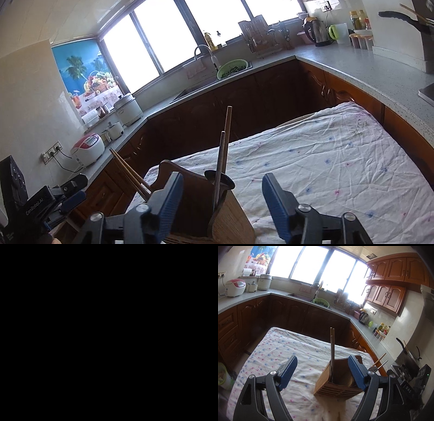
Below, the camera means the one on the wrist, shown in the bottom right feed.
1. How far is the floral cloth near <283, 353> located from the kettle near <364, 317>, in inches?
58.2 in
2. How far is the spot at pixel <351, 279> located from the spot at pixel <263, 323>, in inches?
84.8 in
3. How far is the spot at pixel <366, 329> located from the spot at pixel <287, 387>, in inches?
50.2 in
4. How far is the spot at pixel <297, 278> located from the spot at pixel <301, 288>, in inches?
15.2 in
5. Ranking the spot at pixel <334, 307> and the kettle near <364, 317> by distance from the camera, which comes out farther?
the spot at pixel <334, 307>
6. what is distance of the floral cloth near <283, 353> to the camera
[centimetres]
34.4 cm
